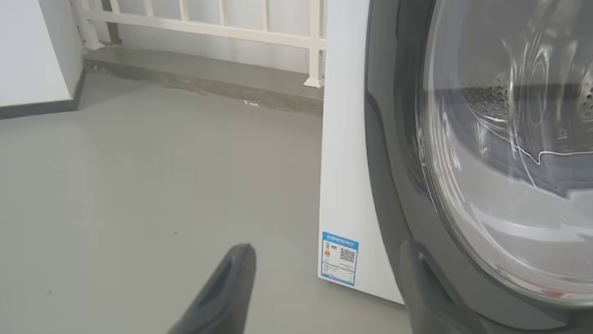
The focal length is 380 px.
depth to the surface at [277, 329] (mm): 573
the surface at [277, 329]–the surface at [345, 275] distance (mm): 145
farther from viewpoint the surface at [39, 315] vs the surface at [140, 213]: surface at [140, 213]
camera depth of the surface at [345, 275] (mm): 620
deeper object, the surface at [311, 108] vs the surface at [179, 234]: surface at [311, 108]
the surface at [342, 61] depth value (mm): 475
